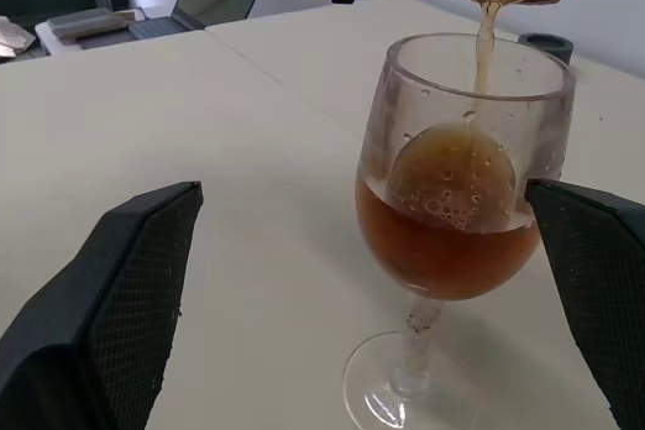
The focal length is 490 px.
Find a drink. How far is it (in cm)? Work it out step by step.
Position in the image: (439, 225)
Edge pixels: (409, 143), (484, 292)
Size in pixels = √((484 - 409)² + (292 - 143)²) = 167 px
Real size ≈ 5.7 cm
Depth = focal length × real size / size in pixels = 490 × 5.7 / 167 = 16.7 cm
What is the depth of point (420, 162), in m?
0.155
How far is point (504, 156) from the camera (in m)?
0.146
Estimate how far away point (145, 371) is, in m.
0.071
